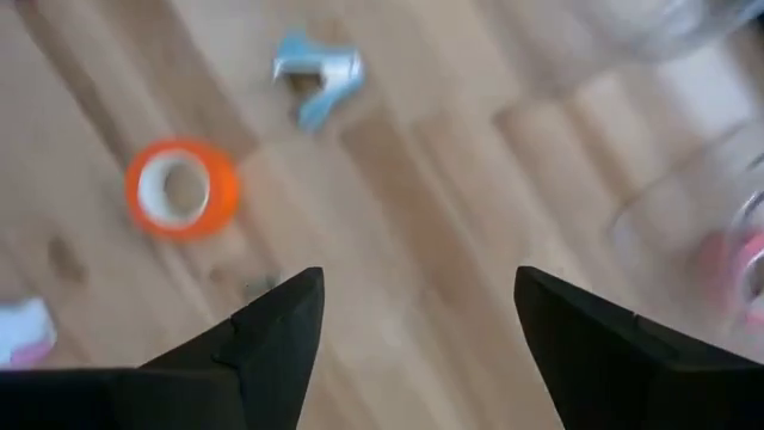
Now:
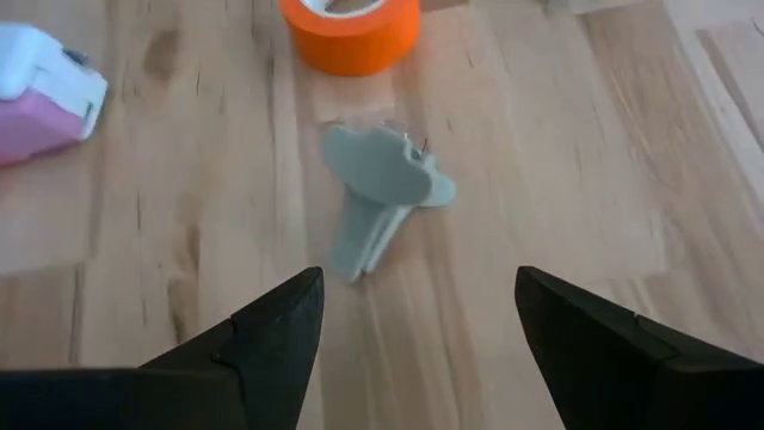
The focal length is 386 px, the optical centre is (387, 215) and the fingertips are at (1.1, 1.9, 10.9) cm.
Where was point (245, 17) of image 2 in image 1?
[111, 212]
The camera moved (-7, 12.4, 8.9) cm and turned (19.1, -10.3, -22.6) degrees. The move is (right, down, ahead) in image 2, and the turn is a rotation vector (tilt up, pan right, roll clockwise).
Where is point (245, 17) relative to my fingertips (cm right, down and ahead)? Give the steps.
In image 1: (111, 212)
Lens distortion: small
With the camera's turn undone = (111, 212) rotated by (-19.1, 10.3, 22.6) degrees = (198, 249)
Parallax in y = 249 - 17 = 232 px
Pixels from centre = 249 - 215 = 34 px
Depth = (focal length · move down - pixels from centre · move ahead) / parallax = (386 · 12.4 - 34 · 8.9) / 232 = (4786.4 - 302.6) / 232 = 4483.8 / 232 = 19.3 cm
Right of the camera ≈ -7.2 cm
Down from the camera ≈ -10.0 cm
From the fingertips = (right, down, depth) - fingertips = (-7.2, -10.0, 19.3) - (1.1, 1.9, 10.9) = (-8.3, -11.9, 8.4) cm
Between the fingers? no
